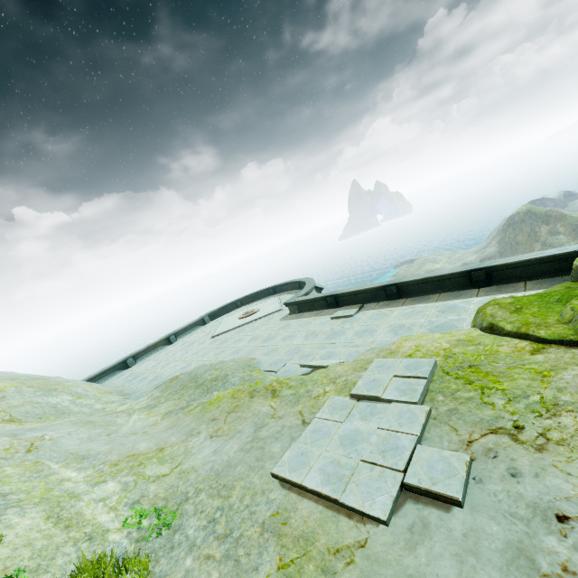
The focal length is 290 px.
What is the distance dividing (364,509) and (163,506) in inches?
166

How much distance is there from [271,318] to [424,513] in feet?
54.5

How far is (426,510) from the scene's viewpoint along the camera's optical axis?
159 inches

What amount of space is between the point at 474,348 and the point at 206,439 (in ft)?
24.0

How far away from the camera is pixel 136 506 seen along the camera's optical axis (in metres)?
5.98

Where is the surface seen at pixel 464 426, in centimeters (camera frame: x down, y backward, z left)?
(243, -510, -310)

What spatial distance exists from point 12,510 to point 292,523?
5.41 m

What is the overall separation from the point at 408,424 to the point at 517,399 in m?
1.96

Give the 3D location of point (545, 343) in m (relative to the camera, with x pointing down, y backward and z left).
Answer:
(1.19, -6.32, -5.60)

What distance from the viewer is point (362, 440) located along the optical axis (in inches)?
217

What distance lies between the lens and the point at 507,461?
427cm

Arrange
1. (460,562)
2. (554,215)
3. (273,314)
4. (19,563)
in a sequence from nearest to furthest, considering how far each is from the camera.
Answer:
(460,562), (19,563), (273,314), (554,215)

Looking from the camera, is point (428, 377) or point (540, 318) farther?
point (540, 318)

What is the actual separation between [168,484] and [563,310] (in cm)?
999

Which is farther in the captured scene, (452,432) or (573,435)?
(452,432)

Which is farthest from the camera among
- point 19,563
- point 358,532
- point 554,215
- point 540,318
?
point 554,215

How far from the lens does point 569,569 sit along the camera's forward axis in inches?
118

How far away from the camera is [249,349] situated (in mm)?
15680

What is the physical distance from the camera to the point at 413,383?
644 centimetres

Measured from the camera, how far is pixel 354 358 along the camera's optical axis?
900cm

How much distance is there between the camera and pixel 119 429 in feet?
31.8

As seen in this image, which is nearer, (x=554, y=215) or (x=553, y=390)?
(x=553, y=390)

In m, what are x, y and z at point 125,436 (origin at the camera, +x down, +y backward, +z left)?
(4.63, -9.07, 5.14)
